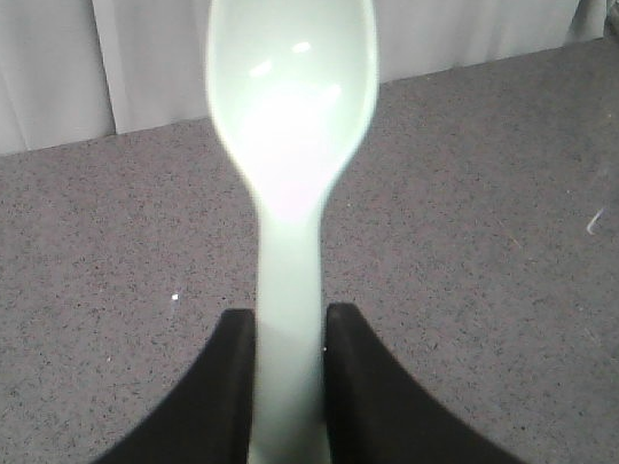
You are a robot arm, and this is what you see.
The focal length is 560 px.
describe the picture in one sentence A pale mint spoon is held upright in the frame between dark gripper fingers, over a speckled grey-brown surface with a whitish backdrop behind it.
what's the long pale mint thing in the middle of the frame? It's a spoon.
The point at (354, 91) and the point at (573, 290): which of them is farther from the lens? Farther: the point at (573, 290)
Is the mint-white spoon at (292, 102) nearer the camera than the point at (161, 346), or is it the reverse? The mint-white spoon at (292, 102) is in front.
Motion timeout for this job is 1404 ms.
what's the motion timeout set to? The motion timeout is 1404 ms.
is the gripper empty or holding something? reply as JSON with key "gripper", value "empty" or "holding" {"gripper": "holding"}
